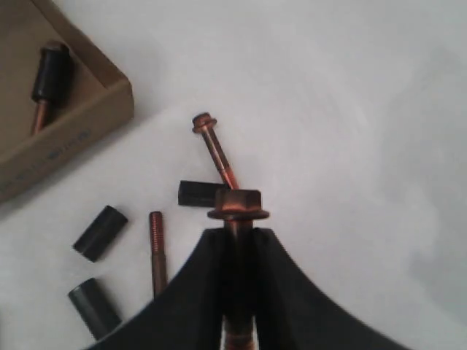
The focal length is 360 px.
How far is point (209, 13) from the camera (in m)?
0.29
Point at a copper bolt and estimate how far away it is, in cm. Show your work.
Pixel: (203, 123)
Edge pixels: (201, 114), (223, 181)
Size in the image = √((223 − 201)² + (181 − 114)²) = 71 px
Physical size ≈ 4.9 cm
Distance = focal length × physical size ÷ size in the image = 360 × 4.9 ÷ 71 = 24.8 cm
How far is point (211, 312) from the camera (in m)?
0.07
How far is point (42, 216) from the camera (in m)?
0.23
